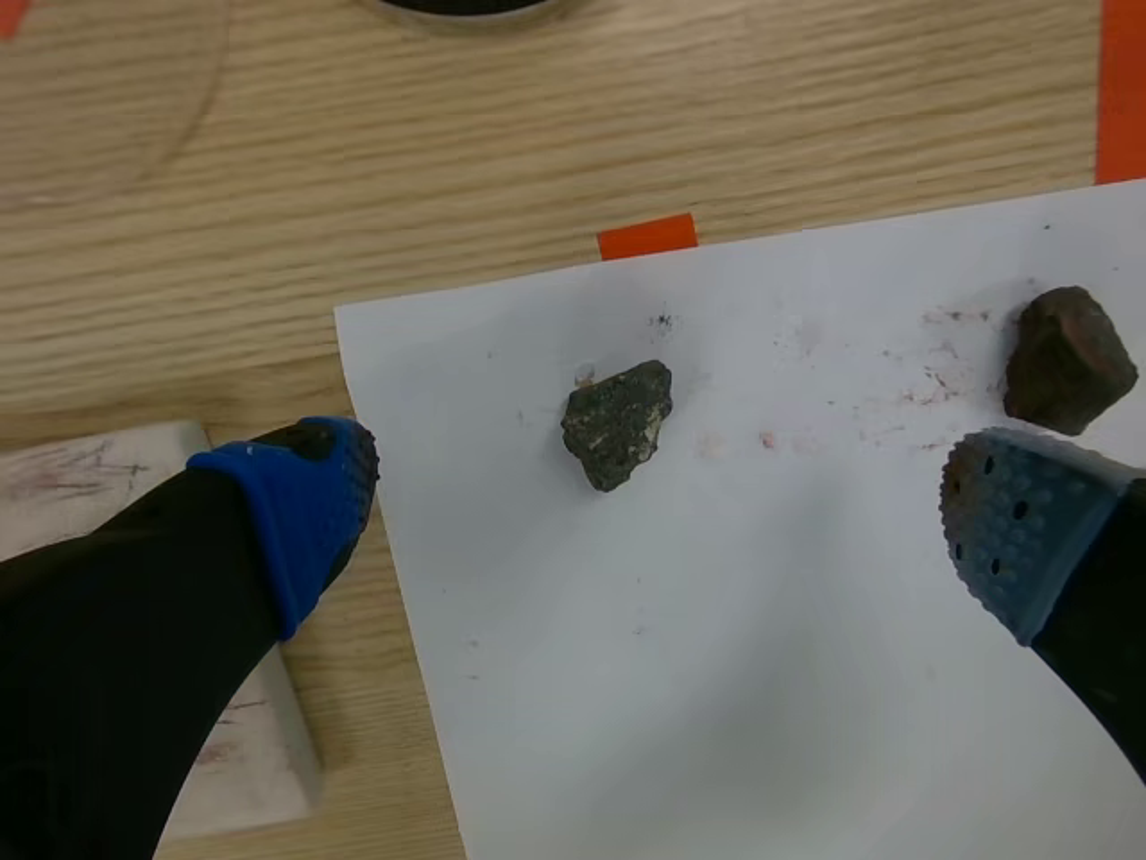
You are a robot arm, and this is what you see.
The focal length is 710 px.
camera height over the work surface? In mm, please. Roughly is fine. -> 154 mm.
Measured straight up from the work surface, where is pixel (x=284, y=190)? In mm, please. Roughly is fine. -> 0 mm.
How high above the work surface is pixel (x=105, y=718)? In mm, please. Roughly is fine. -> 100 mm.
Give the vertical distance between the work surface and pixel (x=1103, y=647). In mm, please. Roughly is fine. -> 89 mm.
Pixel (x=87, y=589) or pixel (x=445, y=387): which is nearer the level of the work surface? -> Pixel (x=445, y=387).
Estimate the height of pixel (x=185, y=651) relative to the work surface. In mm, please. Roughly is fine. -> 88 mm.
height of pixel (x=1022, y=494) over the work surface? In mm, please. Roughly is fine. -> 72 mm.
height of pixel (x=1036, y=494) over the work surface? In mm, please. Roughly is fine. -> 74 mm.
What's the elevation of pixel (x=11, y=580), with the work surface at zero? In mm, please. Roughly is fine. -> 100 mm.
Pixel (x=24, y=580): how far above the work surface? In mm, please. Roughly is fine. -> 100 mm.
